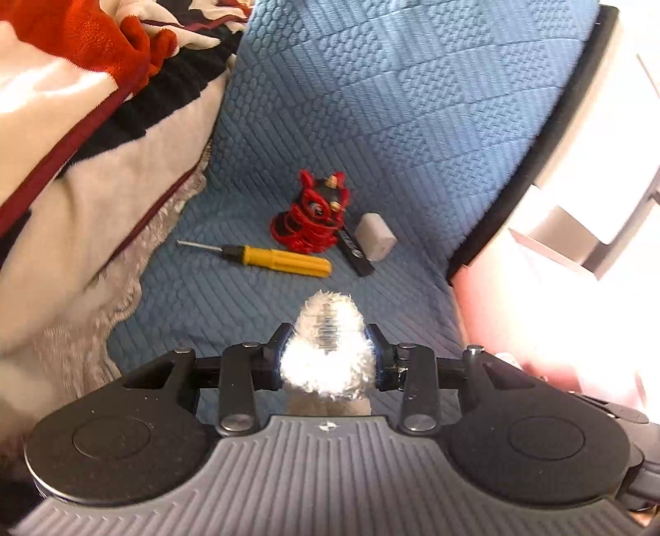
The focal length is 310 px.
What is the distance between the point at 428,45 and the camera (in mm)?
255

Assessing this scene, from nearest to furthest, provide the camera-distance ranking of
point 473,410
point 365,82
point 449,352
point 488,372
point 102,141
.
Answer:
point 473,410 < point 488,372 < point 102,141 < point 365,82 < point 449,352

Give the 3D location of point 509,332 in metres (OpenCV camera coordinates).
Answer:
(0.205, 0.085, 0.305)

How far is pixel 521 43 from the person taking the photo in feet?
0.76

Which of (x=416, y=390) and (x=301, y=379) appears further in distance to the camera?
(x=301, y=379)

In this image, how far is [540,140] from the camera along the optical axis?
295 mm

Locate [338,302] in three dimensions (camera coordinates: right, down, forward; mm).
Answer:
(4, 19, 137)

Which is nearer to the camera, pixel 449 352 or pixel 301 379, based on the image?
pixel 301 379

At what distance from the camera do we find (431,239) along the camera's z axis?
0.41 m

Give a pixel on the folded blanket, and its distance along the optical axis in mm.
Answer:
[83,124], 117 mm

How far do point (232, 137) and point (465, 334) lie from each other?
1.201 ft

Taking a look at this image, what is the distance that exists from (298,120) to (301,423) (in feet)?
1.03

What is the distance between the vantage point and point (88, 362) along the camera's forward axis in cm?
15.1

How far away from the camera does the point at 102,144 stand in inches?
5.50

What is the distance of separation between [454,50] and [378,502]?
0.36 metres

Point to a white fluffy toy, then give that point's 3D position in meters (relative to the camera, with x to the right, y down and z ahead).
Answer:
[328,351], at (0.000, 0.034, 0.111)

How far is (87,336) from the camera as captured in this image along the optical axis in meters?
0.16

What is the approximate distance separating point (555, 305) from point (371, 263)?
431 mm

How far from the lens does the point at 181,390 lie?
72mm
